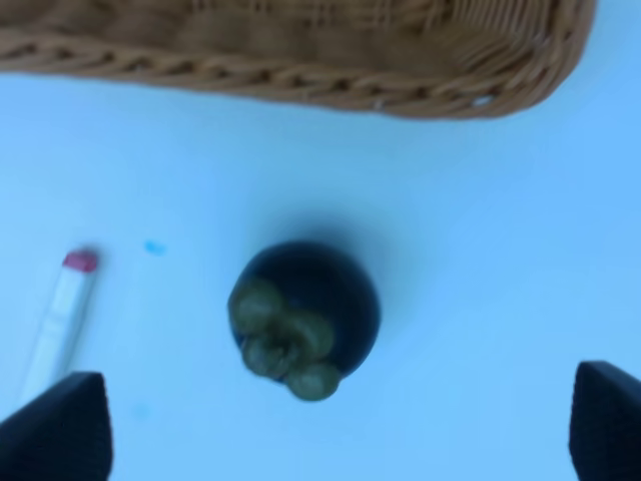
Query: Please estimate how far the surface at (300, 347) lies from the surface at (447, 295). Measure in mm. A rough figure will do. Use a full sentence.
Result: As the crow flies, the surface at (300, 347) to the surface at (447, 295) is 96 mm.
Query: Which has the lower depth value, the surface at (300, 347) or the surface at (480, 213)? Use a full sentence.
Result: In the comparison between the surface at (300, 347) and the surface at (480, 213), the closer to the camera is the surface at (300, 347).
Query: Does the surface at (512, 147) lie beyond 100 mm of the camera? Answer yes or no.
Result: Yes
